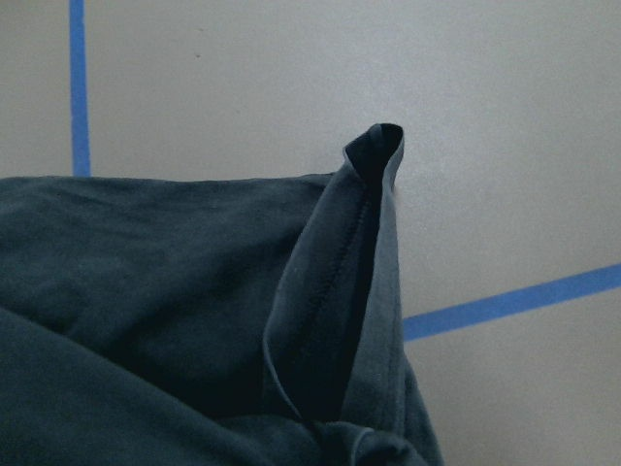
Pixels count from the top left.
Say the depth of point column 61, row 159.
25.1 centimeters
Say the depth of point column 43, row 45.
28.8 centimeters
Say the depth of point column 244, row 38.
27.5 centimeters
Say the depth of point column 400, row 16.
27.1 centimeters
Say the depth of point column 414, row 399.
18.7 centimeters
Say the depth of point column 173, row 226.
23.6 centimeters
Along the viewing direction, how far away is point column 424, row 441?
18.0 centimeters
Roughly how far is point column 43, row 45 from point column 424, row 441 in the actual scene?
31.8 centimeters
